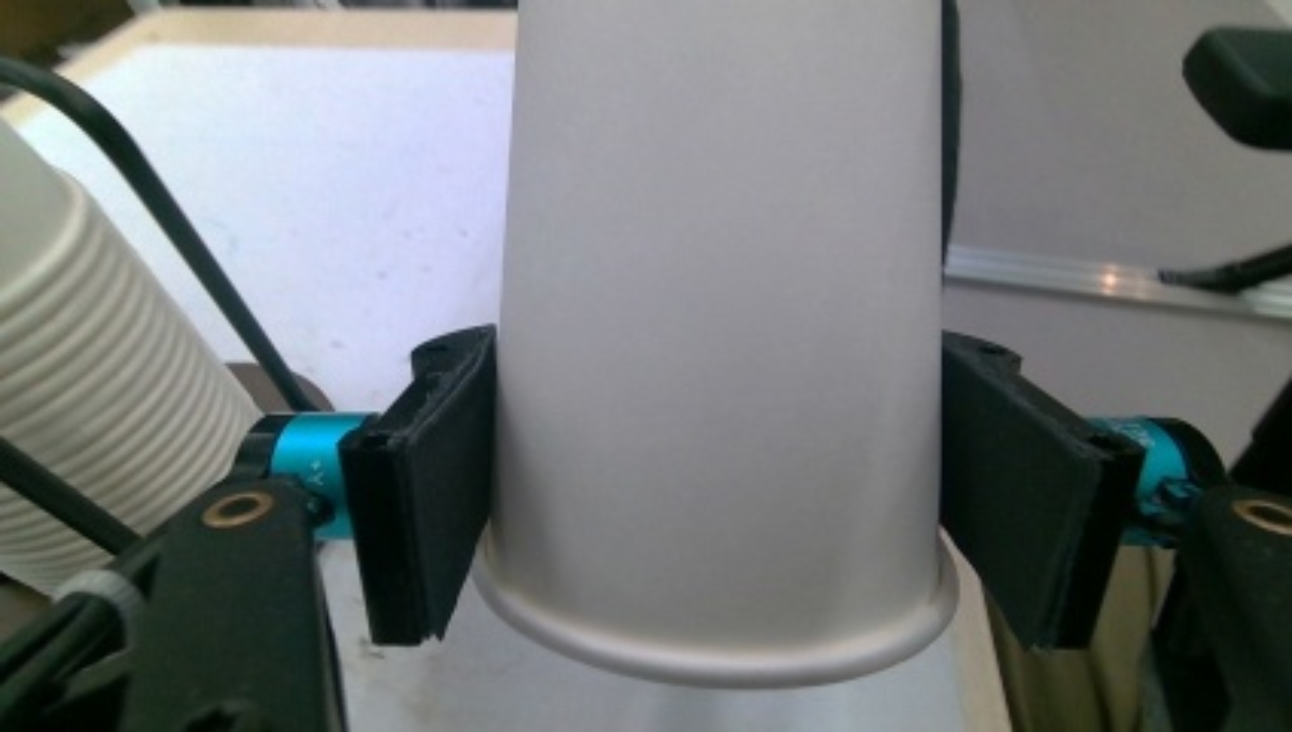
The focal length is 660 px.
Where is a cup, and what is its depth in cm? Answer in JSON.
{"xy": [717, 306], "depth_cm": 7.8}
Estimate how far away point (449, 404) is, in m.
0.081
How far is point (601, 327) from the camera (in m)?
0.081
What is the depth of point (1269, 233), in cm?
113.4
